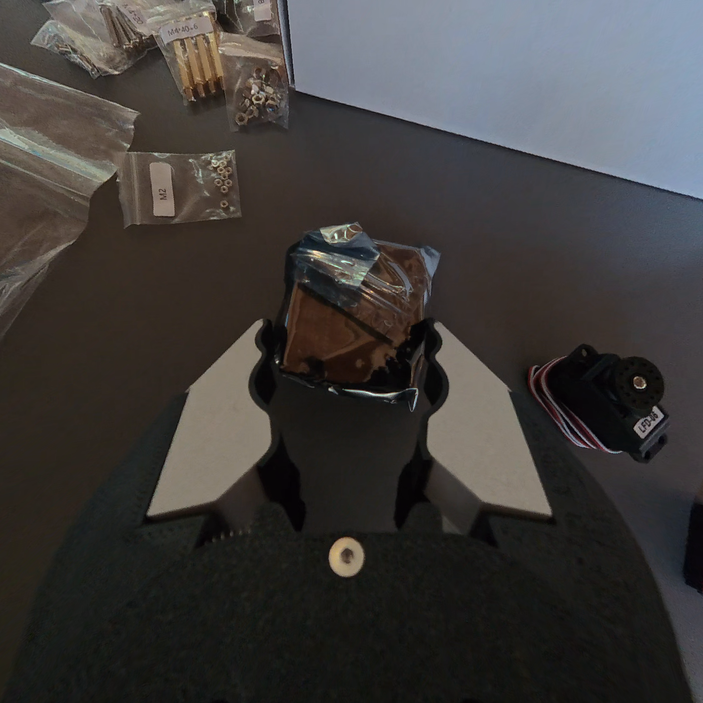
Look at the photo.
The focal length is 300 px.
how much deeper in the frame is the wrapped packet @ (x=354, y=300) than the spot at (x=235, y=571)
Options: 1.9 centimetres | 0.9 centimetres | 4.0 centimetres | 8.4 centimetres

8.4 centimetres

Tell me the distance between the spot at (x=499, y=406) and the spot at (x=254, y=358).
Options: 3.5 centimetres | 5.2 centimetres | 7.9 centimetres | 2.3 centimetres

7.9 centimetres

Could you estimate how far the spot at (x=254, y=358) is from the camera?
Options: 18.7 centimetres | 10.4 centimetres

10.4 centimetres

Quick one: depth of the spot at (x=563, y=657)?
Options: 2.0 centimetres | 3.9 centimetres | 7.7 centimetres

3.9 centimetres

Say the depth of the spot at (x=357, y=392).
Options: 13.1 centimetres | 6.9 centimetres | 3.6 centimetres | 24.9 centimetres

13.1 centimetres

